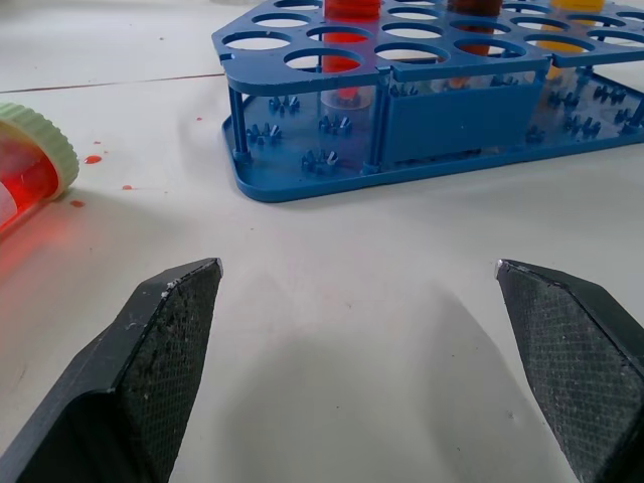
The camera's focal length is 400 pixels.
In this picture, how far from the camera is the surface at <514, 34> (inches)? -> 7.0 in
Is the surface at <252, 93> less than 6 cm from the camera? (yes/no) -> no
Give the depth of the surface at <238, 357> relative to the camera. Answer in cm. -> 10.5 cm
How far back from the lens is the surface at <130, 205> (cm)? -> 15.2 cm
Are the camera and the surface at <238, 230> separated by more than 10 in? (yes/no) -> no
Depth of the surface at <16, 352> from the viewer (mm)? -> 104 mm
